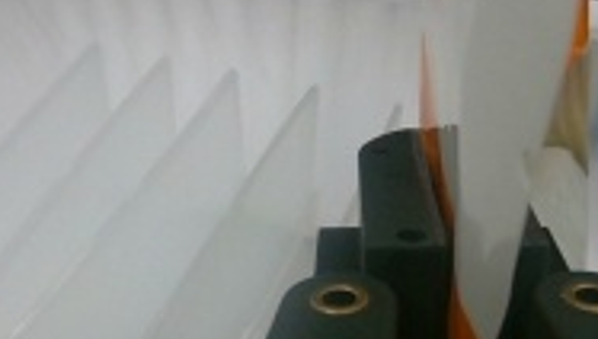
Q: How far from the camera would you say the translucent ribbed plastic tray at (x=23, y=148) is?
A: 19.8 cm.
Q: Depth reading at the point at (x=433, y=231)?
A: 8.3 cm.
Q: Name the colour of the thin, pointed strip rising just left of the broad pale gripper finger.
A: Orange
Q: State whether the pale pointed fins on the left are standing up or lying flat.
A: The fins are standing up.
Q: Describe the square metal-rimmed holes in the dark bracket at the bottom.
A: They're round, not square.
